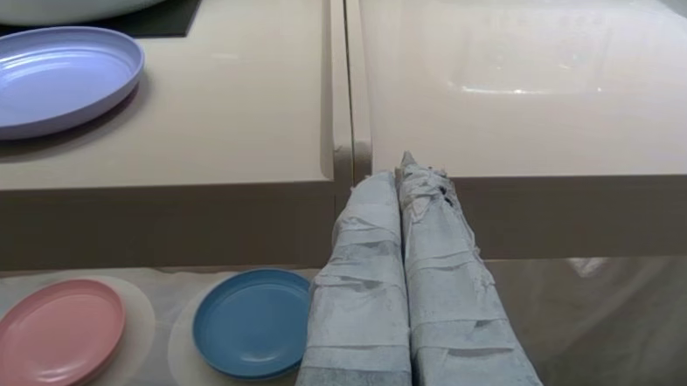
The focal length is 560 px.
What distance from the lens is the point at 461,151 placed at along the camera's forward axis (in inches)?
18.33

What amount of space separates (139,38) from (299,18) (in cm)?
18.3

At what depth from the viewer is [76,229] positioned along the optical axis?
460 mm

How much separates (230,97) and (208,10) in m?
0.218

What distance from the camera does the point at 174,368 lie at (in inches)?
30.77

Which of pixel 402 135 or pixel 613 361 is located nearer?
pixel 402 135

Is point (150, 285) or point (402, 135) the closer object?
point (402, 135)

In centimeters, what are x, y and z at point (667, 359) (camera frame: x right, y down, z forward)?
(45.4, 23.3, 77.0)

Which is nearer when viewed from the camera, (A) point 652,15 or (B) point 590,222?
(B) point 590,222

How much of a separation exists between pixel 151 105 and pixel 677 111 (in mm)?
483

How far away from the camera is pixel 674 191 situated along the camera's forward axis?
44.7 centimetres

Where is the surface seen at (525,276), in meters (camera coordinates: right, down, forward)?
(0.219, 0.101, 0.671)

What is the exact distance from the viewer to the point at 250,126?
1.625ft

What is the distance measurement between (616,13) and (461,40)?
21.5 cm

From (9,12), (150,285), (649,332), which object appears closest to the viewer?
(9,12)

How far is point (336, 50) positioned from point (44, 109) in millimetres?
276

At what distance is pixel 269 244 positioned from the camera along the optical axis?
0.478 m

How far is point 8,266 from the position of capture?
1.612 feet

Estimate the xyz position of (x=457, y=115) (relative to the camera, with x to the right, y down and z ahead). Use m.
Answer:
(0.102, -0.069, 0.508)

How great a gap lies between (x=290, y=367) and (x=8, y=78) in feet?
1.554

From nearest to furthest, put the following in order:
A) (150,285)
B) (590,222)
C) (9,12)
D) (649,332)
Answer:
(590,222) → (9,12) → (649,332) → (150,285)

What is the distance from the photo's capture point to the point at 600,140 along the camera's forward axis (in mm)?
475

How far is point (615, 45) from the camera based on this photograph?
618 millimetres
